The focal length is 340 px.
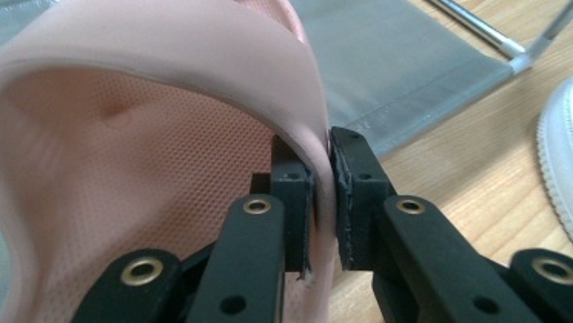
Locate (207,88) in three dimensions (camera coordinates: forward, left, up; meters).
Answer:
(0.079, 0.019, 0.017)

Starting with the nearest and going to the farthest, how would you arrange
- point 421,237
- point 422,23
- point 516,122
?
point 421,237 < point 516,122 < point 422,23

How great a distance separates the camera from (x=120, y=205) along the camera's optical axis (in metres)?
0.14

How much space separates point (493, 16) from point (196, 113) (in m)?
0.30

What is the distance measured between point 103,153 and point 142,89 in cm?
3.2

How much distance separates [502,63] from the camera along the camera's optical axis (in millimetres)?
250

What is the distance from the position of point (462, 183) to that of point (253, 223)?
0.17 m

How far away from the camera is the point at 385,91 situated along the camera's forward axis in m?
0.23

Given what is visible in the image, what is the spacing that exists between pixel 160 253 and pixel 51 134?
2.99 inches

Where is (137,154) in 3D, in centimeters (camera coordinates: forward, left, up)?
(14.8, 6.5, 0.3)

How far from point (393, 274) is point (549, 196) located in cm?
18.5

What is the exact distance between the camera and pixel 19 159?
0.328 ft

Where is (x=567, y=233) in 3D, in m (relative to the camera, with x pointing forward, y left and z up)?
(0.183, -0.158, -0.040)

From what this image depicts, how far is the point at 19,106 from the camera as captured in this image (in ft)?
0.31

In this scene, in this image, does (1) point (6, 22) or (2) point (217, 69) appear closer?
(2) point (217, 69)

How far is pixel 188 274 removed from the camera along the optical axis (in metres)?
0.07

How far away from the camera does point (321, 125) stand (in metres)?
0.10

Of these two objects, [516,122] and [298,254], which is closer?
[298,254]

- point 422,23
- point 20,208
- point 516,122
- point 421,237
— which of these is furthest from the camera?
point 422,23

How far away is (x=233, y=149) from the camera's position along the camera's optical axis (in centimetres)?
15.4

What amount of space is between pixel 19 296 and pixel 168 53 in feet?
0.31

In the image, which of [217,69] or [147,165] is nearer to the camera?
[217,69]

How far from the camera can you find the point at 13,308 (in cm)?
10.7
